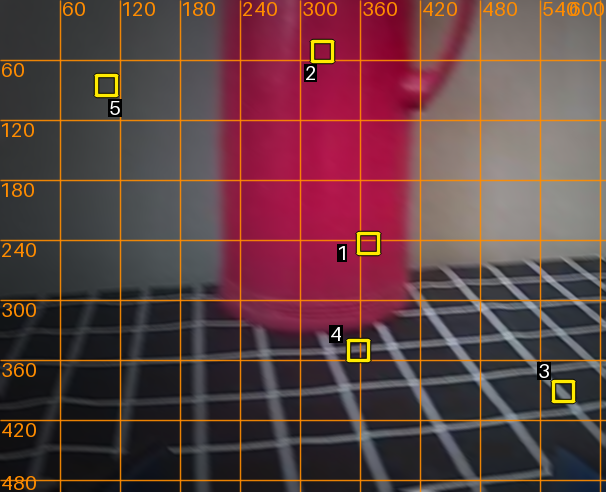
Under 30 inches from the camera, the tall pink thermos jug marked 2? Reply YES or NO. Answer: YES.
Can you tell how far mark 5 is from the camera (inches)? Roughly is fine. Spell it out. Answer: Nineteen inches.
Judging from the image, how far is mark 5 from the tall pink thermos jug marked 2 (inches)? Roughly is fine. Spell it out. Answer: Seven inches.
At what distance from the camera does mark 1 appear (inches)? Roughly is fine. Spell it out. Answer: Seventeen inches.
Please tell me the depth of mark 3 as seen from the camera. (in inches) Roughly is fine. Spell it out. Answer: Fourteen inches.
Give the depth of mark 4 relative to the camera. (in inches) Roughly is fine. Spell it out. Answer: Sixteen inches.
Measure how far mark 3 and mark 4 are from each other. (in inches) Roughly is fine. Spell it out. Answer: Five inches.
